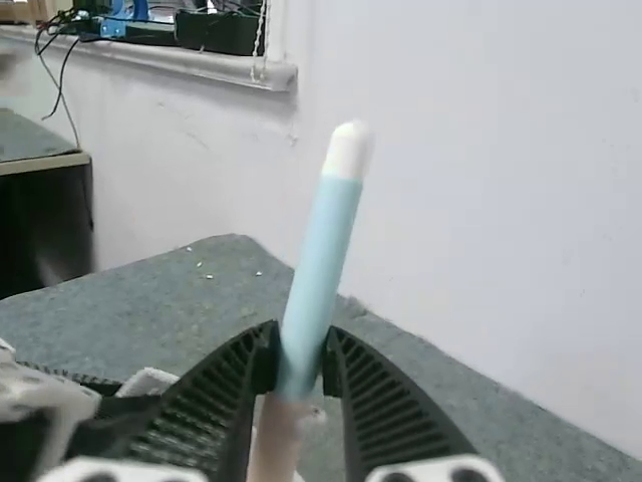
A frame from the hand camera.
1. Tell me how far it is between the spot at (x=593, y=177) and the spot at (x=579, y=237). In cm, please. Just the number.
5.4
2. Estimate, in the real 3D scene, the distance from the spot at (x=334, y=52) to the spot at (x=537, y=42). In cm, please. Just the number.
22.0
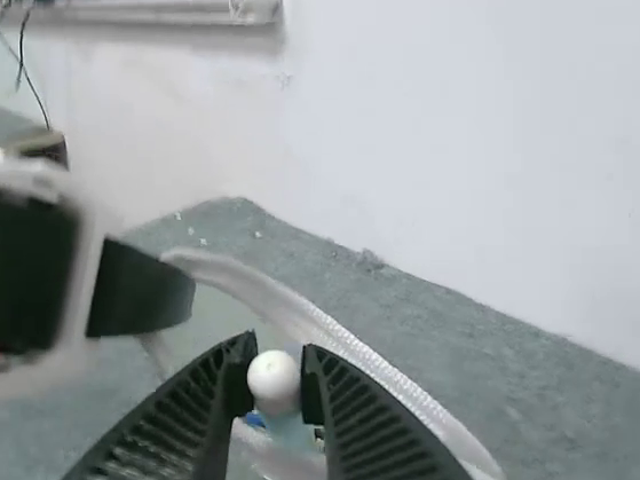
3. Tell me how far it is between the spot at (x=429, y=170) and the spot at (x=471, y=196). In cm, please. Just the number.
5.0
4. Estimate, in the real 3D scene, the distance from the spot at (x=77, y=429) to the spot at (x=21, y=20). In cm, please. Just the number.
88.3
